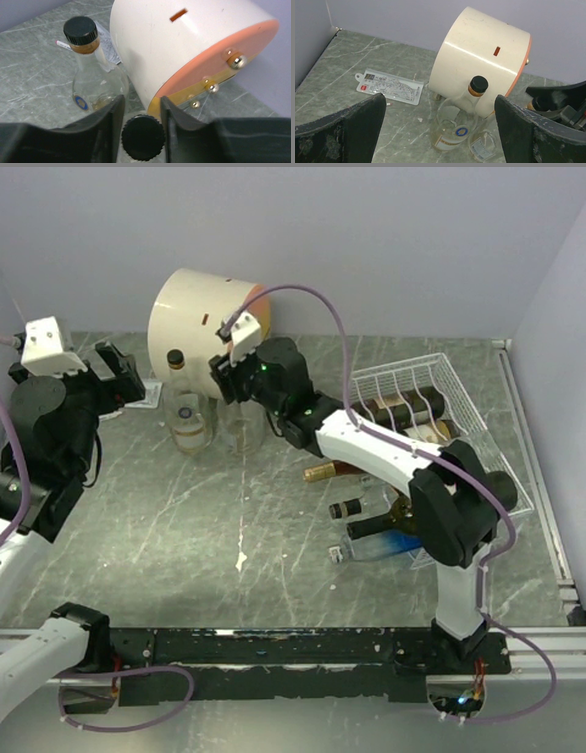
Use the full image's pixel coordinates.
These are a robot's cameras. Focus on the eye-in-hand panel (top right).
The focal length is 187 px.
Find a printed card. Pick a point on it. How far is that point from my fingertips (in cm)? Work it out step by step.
Where the fingertips would meet: pixel (439, 97), depth ≈ 14.9 cm
Printed card: pixel (387, 86), depth ≈ 53.9 cm
Ahead = object depth − fingertip depth = 53.9 − 14.9 = 39.0 cm
Right of the fingertips ≈ -16.7 cm
Down from the fingertips ≈ 1.3 cm
Straight-line distance = √(ahead² + right² + down²) = √(39.0² + (-16.7)² + 1.3²) = 42.4 cm
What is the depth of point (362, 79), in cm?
53.2
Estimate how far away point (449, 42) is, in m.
0.385
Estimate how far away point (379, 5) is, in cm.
57.0
